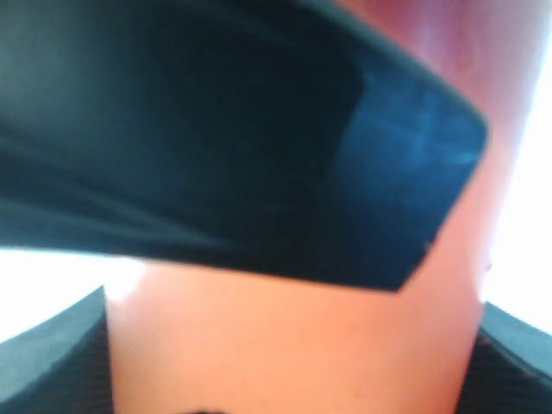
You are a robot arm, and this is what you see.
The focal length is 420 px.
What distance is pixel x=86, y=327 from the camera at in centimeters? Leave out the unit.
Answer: 7.9
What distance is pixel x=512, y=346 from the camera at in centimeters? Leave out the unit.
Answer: 7.6
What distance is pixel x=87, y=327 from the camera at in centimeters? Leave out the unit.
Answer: 7.9
